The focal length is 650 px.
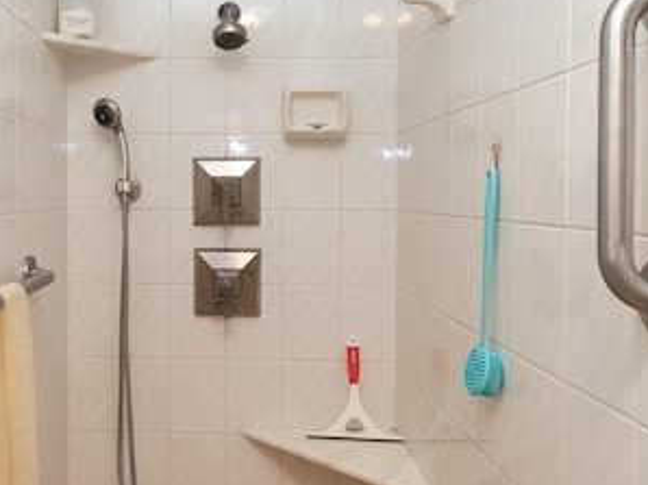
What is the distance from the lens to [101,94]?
1.79 metres

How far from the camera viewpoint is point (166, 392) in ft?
6.11

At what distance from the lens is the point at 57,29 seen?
1.62 m

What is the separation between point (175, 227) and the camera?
6.04 ft

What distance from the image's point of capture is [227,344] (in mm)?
1884

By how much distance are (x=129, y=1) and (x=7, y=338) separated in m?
1.15

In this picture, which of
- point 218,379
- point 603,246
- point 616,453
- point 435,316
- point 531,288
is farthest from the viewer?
point 218,379

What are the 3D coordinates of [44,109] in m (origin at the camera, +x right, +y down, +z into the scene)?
(-0.72, -0.34, 1.54)

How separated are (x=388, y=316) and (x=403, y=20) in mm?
832

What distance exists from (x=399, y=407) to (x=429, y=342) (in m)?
0.38

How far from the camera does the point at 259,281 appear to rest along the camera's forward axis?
1.89m

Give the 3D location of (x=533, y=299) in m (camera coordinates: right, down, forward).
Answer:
(0.31, 0.08, 1.08)

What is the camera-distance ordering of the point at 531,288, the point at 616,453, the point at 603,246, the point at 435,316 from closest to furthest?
the point at 603,246 < the point at 616,453 < the point at 531,288 < the point at 435,316

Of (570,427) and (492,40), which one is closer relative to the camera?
(570,427)

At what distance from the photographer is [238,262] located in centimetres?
187

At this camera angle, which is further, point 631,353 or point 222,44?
point 222,44

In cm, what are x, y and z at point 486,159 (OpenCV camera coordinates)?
(28, -15, 126)

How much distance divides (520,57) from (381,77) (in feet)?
2.71

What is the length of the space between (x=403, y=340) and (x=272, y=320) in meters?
0.36

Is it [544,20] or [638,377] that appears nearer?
[638,377]

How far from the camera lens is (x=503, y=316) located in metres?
1.20

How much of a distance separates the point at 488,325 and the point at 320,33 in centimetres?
102

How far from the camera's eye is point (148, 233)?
1833mm
